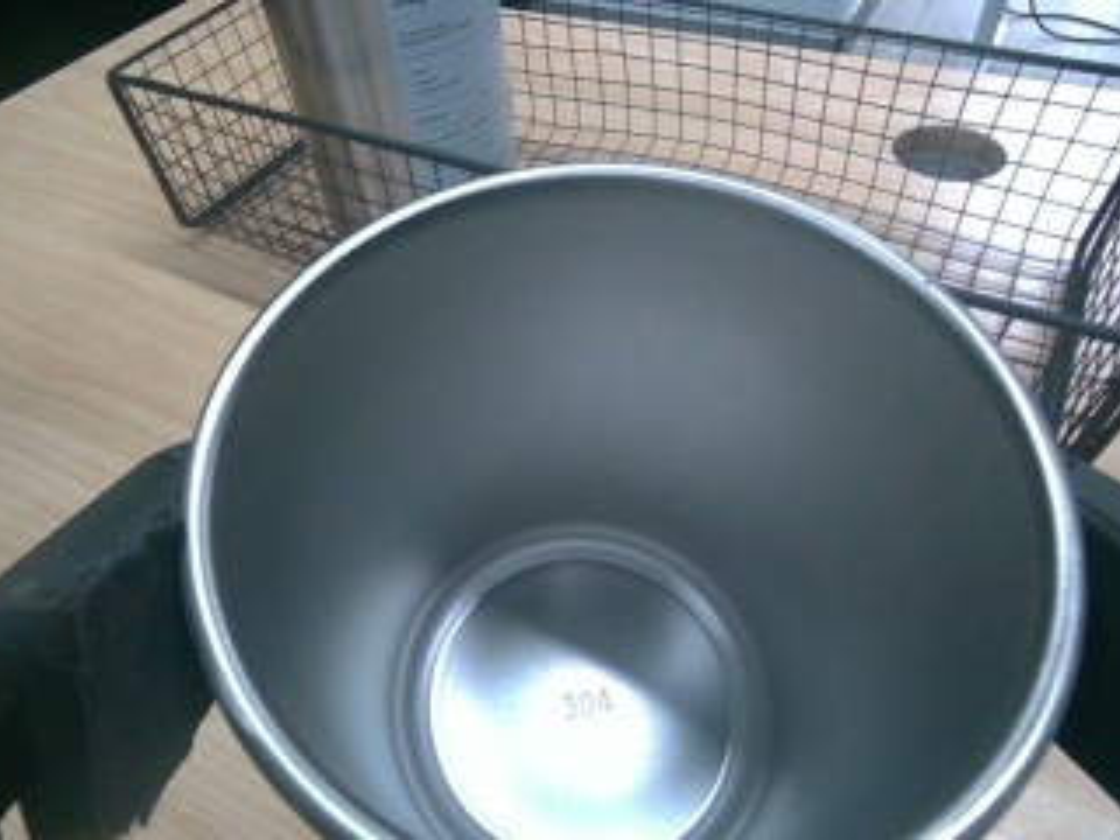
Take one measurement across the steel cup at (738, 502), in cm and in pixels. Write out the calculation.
Physical span ≈ 7.9 cm
Endpoints: (183, 502), (1069, 502)
Span in pixels = 1069 - 183 = 886 px
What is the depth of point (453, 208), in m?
0.09
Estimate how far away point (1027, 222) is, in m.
0.32
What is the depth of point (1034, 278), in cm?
29.8
